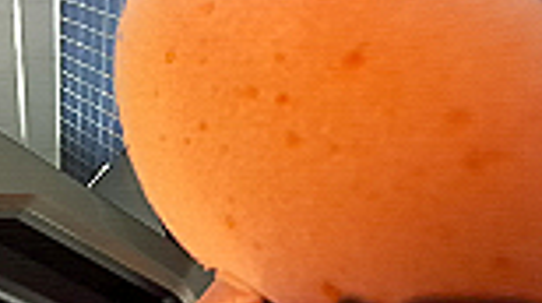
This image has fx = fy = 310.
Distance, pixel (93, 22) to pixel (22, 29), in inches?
8.1 in

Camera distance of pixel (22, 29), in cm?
78.3 cm

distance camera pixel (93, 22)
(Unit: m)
0.770 m

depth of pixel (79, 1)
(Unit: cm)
77.7 cm

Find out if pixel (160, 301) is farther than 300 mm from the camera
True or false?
False

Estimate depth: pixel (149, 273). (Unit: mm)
236 mm

